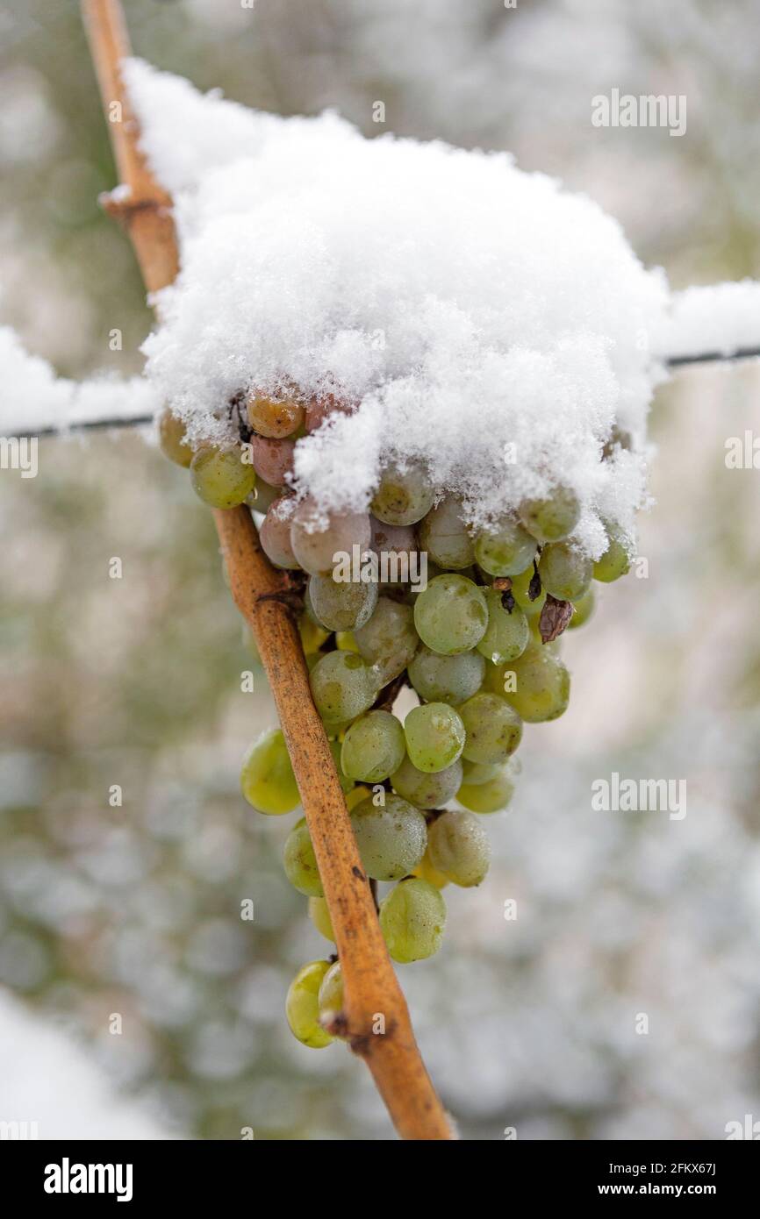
depth of the grape cluster
Round it.
Answer:
0.21 m
Grasp planning: width of the green grape seen at 388,639? Round it.
Answer:
0.01 m
distance camera the green grape seen at 388,639
Round it.
Answer:
0.20 m
